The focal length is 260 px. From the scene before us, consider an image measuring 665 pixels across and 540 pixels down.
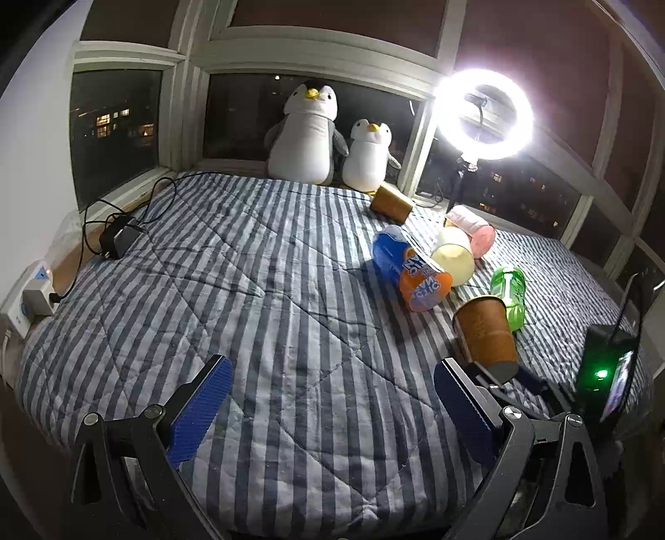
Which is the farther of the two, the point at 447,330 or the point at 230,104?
the point at 230,104

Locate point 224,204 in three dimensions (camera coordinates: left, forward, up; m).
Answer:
(0.215, 0.455, 0.154)

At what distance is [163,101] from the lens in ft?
1.54

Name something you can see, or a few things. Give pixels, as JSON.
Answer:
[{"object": "lit ring light", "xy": [484, 114]}]

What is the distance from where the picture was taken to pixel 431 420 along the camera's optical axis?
0.666 feet

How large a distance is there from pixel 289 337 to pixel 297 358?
26mm

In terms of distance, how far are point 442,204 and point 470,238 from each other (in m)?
0.32

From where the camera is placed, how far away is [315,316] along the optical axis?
0.28m

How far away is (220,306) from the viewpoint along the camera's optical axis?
0.26 meters

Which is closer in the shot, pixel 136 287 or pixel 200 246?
pixel 136 287

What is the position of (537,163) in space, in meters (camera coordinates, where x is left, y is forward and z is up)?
(-0.796, 0.676, 0.466)

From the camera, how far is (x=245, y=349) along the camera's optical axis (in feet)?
0.75

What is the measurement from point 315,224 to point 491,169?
2.361 feet

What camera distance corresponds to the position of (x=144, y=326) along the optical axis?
0.22 metres

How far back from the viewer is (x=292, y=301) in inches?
11.64

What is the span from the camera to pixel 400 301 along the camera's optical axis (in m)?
0.33

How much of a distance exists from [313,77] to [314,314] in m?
0.68

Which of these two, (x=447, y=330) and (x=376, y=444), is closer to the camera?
(x=376, y=444)
